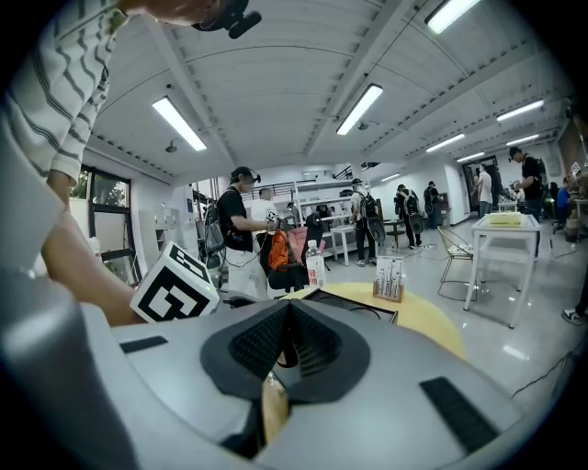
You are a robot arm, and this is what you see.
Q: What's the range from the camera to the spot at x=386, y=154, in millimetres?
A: Its depth is about 3686 mm.
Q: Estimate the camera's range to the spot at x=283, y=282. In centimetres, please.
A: About 137.9 cm from the camera.
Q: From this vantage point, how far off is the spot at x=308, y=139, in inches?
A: It's roughly 112.4 in from the lens.
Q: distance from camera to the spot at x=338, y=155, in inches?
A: About 140.3 in from the camera.
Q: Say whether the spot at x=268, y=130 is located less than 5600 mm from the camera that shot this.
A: Yes.
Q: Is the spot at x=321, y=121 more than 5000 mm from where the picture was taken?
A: No.
